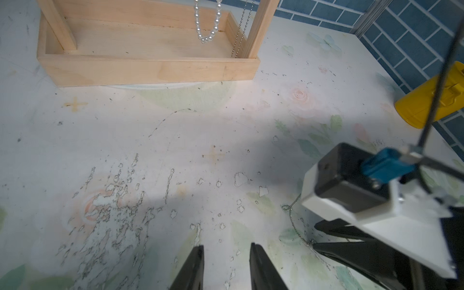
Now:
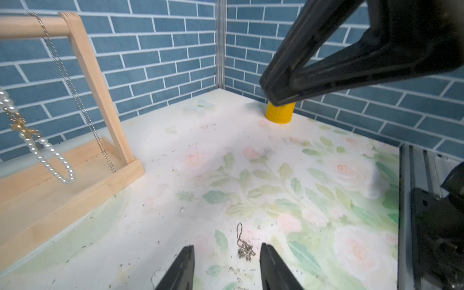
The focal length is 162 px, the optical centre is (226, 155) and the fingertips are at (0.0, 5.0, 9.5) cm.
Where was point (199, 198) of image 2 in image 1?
[294, 139]
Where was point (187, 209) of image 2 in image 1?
[280, 140]
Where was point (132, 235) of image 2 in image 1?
[228, 128]
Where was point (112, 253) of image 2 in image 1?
[209, 131]
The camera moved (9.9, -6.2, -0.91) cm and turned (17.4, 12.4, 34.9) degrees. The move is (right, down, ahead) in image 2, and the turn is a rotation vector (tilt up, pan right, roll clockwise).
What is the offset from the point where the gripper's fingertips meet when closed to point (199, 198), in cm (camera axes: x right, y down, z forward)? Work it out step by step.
In image 1: (294, 139)
Lens distortion: small
With the camera's turn undone = (294, 139) rotated by (-17.4, -12.4, -34.9) degrees = (251, 162)
Shift in x = 251 − 199 = 52 px
Pixels from centre = 251 − 226 = 25 px
Depth = (focal length × move right − pixels from centre × move ahead) ÷ shift = (162 × 9.9 − 25 × (-0.91)) ÷ 52 = (1603.8 − (-22.75)) ÷ 52 = 1626.55 ÷ 52 = 31.3 cm
Right of the camera ≈ -5.2 cm
Down from the camera ≈ 7.7 cm
From the fingertips = (right, down, depth) − fingertips = (-5.2, 7.7, 31.3) − (0.0, 5.0, 9.5) = (-5.2, 2.7, 21.8) cm
Between the fingers? no
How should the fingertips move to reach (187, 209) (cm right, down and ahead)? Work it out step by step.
In image 1: (280, 140)
Lens distortion: small
With the camera's turn undone = (280, 140) rotated by (-17.4, -12.4, -34.9) degrees = (242, 170)
Shift in x = 242 − 187 = 55 px
Pixels from centre = 242 − 226 = 16 px
Depth = (focal length × move right − pixels from centre × move ahead) ÷ shift = (162 × 9.9 − 16 × (-0.91)) ÷ 55 = (1603.8 − (-14.56)) ÷ 55 = 1618.36 ÷ 55 = 29.4 cm
Right of the camera ≈ -7.1 cm
Down from the camera ≈ 9.1 cm
From the fingertips = (right, down, depth) − fingertips = (-7.1, 9.1, 29.4) − (0.0, 5.0, 9.5) = (-7.1, 4.1, 19.9) cm
Between the fingers? no
